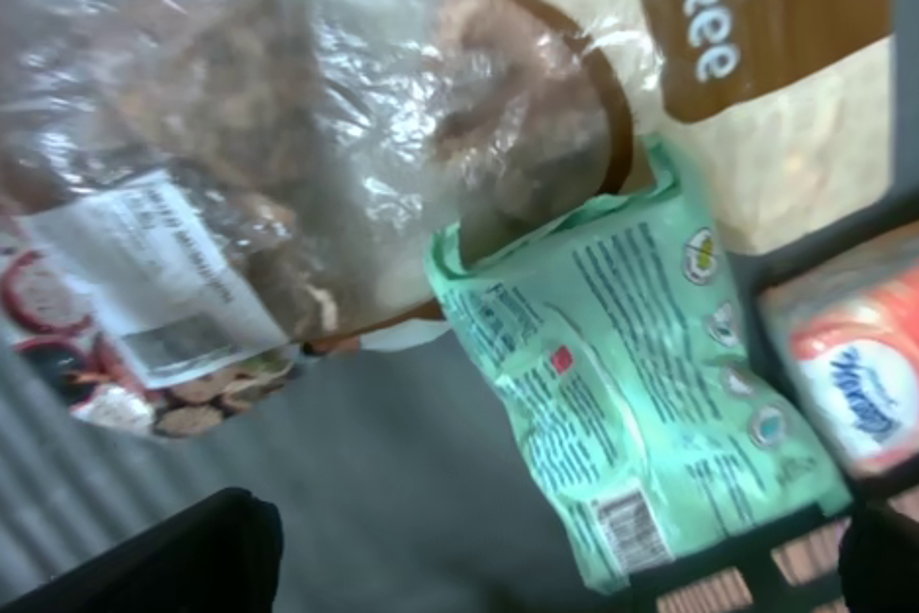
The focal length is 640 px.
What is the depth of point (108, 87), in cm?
12.8
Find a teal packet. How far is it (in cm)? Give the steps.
Position in the image: (677, 457)
Edges: (513, 430), (740, 324)
Apparent span = sqrt((740 - 513)**2 + (430 - 324)**2) = 251 px
Physical span ~ 6.5 cm
Depth = focal length * physical span / apparent span = 640 * 6.5 / 251 = 16.6 cm
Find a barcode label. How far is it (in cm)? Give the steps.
Position in the image: (624, 516)
Edges: (608, 543), (655, 522)
Apparent span = sqrt((655 - 608)**2 + (543 - 522)**2) = 51 px
Physical span ~ 1.4 cm
Depth = focal length * physical span / apparent span = 640 * 1.4 / 51 = 17.6 cm
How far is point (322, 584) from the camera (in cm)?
20.1
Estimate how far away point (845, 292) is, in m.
0.166
